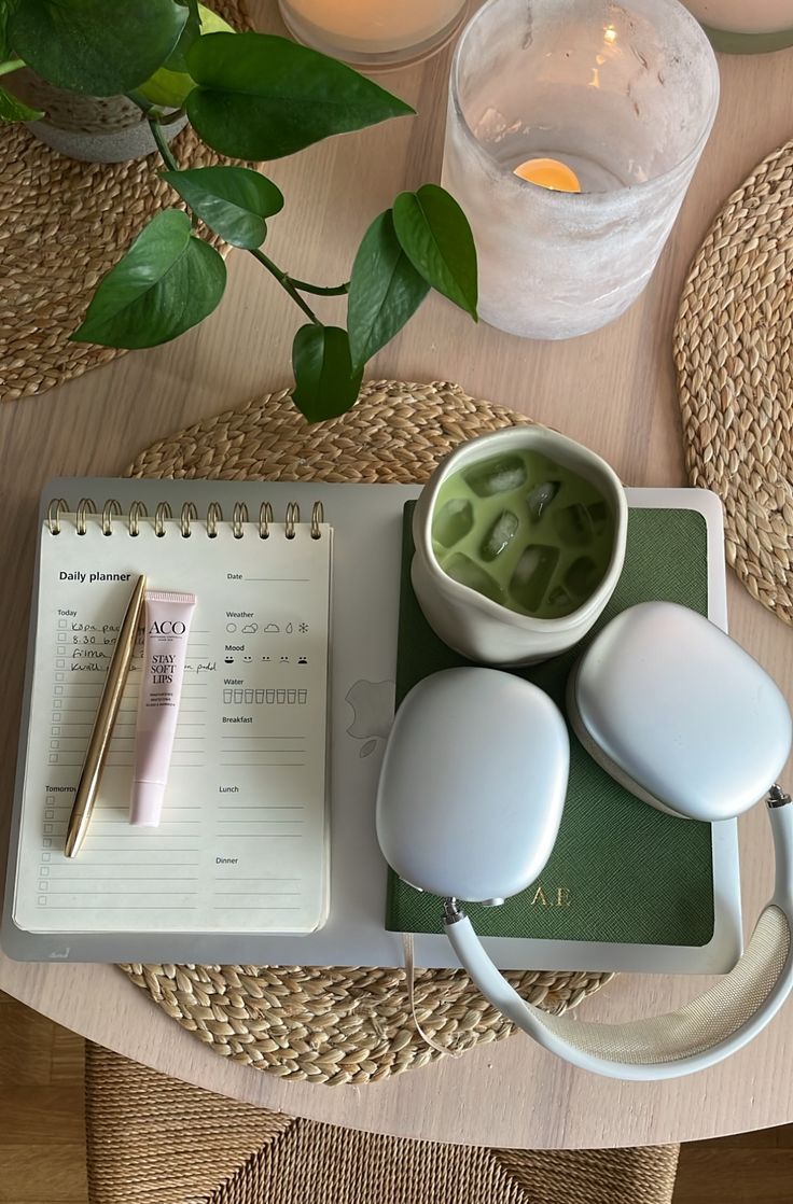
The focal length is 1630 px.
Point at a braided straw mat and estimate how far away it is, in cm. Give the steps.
Position in the image: (337, 997)
Endpoints: (333, 419), (343, 1079)
Size in the image = √((343 - 333)² + (1079 - 419)²) = 660 px
Actual size ≈ 29.0 cm
Distance from the camera = focal length · actual size / size in the image = 1630 · 29.0 / 660 = 71.6 cm
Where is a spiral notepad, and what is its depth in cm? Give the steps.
Position in the image: (220, 730)
Endpoints: (169, 928), (194, 506)
Size in the image = √((194 - 169)² + (928 - 506)²) = 423 px
Actual size ≈ 18.4 cm
Distance from the camera = focal length · actual size / size in the image = 1630 · 18.4 / 423 = 70.9 cm
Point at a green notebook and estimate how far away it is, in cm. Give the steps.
Position in the image: (599, 816)
Endpoints: (588, 939), (631, 509)
Size in the image = √((631 - 588)² + (939 - 509)²) = 432 px
Actual size ≈ 18.6 cm
Distance from the camera = focal length · actual size / size in the image = 1630 · 18.6 / 432 = 70.2 cm
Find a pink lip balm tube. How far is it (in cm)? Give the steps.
Position in the image: (158, 698)
Endpoints: (143, 826), (170, 595)
Size in the image = √((170 - 143)² + (826 - 595)²) = 233 px
Actual size ≈ 10.1 cm
Distance from the camera = focal length · actual size / size in the image = 1630 · 10.1 / 233 = 70.7 cm
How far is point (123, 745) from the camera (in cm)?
70.6
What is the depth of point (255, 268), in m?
0.78
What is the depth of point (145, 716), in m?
0.70
